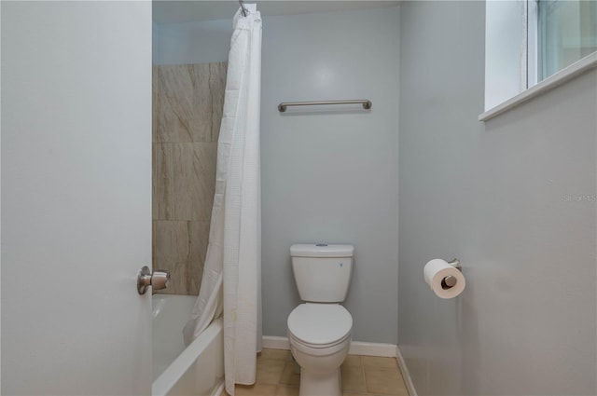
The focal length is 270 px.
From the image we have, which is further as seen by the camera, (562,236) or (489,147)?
(489,147)

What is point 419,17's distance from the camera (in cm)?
137

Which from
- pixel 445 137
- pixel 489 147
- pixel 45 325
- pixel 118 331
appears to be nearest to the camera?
pixel 45 325

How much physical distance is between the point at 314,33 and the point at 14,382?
6.92 feet

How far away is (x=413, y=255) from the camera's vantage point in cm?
144

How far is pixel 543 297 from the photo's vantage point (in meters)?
0.54

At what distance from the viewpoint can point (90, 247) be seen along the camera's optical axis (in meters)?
0.51

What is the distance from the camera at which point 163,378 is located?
1.05 meters

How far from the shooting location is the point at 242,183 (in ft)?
4.73

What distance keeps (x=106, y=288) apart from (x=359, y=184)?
155cm

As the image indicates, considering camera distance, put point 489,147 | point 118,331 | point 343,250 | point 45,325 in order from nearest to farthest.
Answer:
point 45,325, point 118,331, point 489,147, point 343,250

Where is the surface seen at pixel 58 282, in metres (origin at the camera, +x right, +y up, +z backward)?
(-0.40, -0.14, -0.45)

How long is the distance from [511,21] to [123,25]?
988 millimetres

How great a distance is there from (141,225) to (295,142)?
4.43ft

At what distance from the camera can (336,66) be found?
72.5 inches

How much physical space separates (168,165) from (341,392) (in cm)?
179

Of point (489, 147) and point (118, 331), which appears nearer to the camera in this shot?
point (118, 331)

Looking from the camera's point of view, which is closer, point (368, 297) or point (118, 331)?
point (118, 331)

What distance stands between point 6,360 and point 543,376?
3.01 ft

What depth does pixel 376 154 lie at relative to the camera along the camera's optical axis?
182cm

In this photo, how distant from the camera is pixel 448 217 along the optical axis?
99 cm

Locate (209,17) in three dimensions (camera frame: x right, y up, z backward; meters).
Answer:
(-0.64, 1.29, -1.90)

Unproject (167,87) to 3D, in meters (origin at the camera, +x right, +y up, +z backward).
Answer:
(-0.93, 0.79, -1.89)
